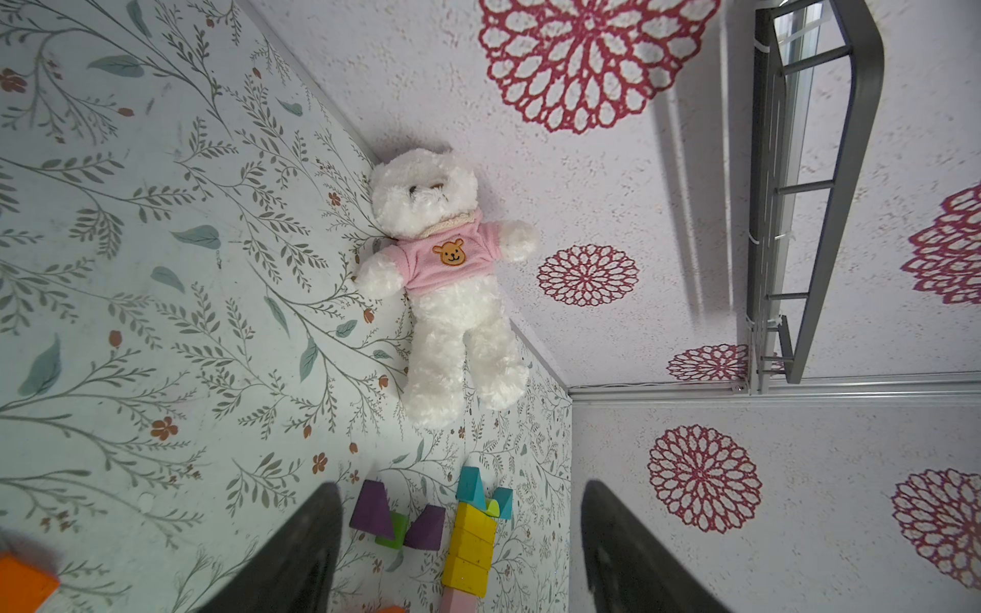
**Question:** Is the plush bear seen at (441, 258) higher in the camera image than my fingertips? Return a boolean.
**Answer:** True.

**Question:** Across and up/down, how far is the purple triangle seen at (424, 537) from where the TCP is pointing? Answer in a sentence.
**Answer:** For a straight-on approach to the purple triangle seen at (424, 537), shift the end effector 4.7 cm left and 29.7 cm down.

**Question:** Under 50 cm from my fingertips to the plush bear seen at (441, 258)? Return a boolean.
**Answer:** true

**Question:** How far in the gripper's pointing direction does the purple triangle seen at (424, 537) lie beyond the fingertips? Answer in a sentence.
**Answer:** Counting only the direction the gripper points, the purple triangle seen at (424, 537) is ahead of the jaw tips by 16.5 cm.

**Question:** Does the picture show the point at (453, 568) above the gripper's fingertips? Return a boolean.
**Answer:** False.

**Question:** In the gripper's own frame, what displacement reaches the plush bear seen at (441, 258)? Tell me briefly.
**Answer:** Shift 3.1 cm left, 4.7 cm down and 31.4 cm forward.

